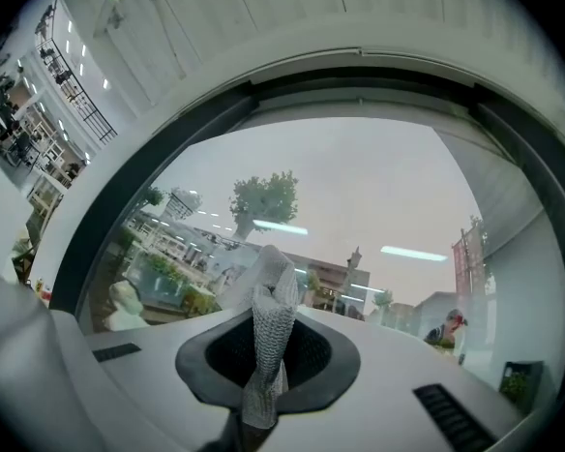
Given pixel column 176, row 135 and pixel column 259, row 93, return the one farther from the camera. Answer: Pixel column 259, row 93.
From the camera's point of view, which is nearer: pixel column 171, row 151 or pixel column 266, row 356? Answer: Pixel column 266, row 356.
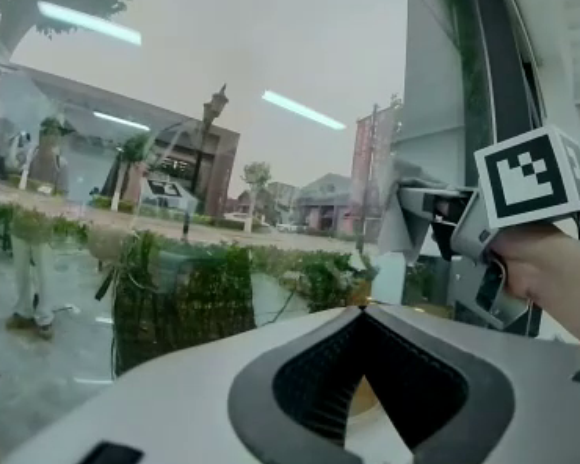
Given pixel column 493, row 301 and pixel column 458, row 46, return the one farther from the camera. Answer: Pixel column 458, row 46.
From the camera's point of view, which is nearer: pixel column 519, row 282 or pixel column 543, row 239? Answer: Pixel column 543, row 239.
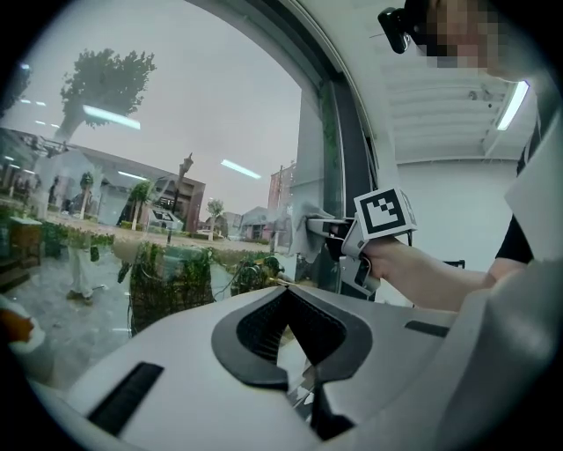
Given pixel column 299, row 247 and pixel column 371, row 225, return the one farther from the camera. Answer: Pixel column 299, row 247.
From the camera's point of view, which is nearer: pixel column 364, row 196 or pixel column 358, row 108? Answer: Pixel column 364, row 196.
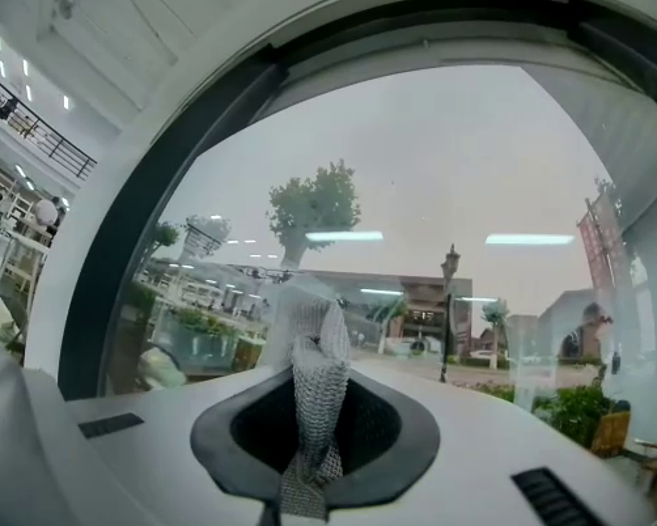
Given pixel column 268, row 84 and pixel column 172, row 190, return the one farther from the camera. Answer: Pixel column 268, row 84.
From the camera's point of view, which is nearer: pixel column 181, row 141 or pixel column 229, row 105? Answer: Pixel column 181, row 141.
